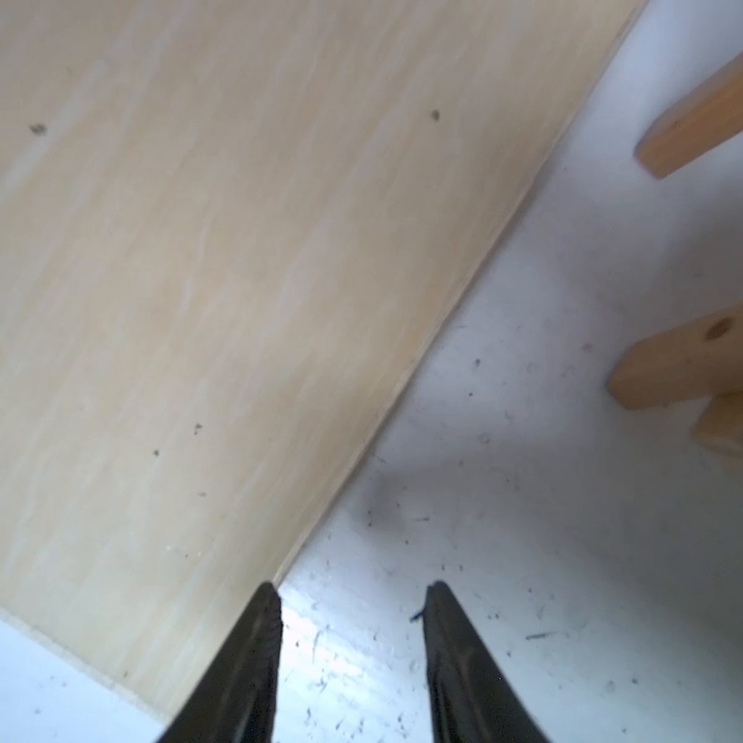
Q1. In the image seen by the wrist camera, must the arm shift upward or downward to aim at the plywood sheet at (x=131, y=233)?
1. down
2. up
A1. 2. up

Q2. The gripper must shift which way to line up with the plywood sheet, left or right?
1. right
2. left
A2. 2. left

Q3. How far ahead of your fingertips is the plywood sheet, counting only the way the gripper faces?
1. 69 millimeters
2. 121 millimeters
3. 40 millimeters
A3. 1. 69 millimeters

